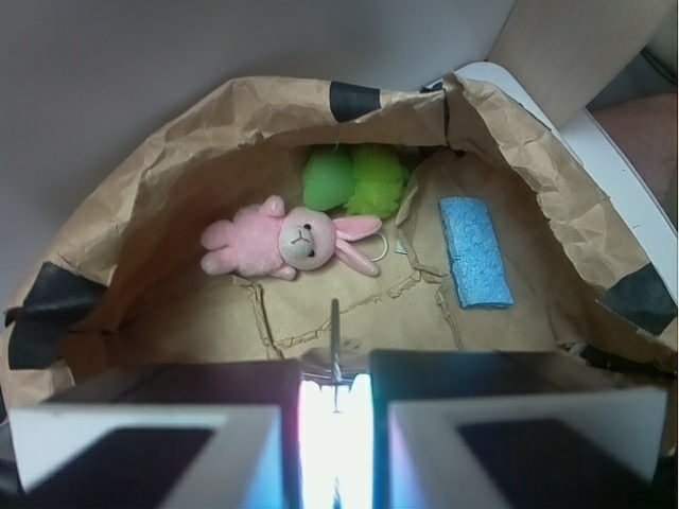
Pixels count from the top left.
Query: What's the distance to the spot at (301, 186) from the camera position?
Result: About 21.5 centimetres
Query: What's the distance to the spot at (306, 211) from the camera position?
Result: About 21.0 centimetres
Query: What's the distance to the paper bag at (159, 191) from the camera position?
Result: About 14.2 centimetres
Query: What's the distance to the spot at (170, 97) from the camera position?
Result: About 15.0 centimetres
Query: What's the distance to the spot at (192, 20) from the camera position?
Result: About 12.6 centimetres
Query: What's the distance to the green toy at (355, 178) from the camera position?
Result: About 20.7 centimetres
